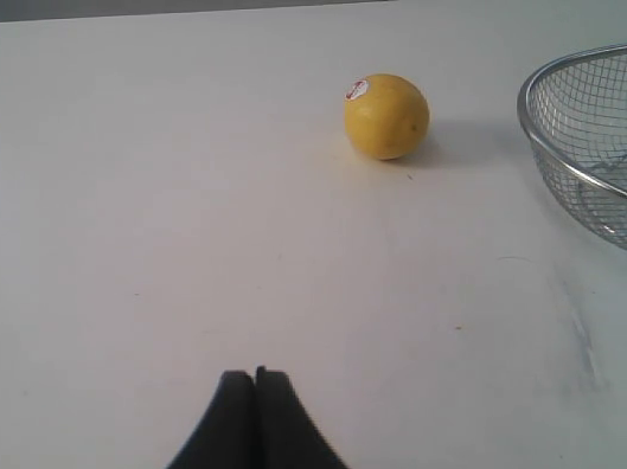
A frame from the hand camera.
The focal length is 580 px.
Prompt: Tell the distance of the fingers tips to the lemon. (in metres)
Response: The gap from the gripper tips to the lemon is around 0.304 metres.

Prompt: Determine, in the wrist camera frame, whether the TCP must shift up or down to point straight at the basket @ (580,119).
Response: To point right at the basket, the image-frame shift for the gripper is up.

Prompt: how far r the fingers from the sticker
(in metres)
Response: The gap from the gripper tips to the sticker is around 0.324 metres.

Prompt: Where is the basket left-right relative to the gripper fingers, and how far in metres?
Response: With respect to the gripper tips, the lateral displacement of the basket is 0.225 metres right.

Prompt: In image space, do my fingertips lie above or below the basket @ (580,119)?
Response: In the frame, the fingertips are below the basket @ (580,119).

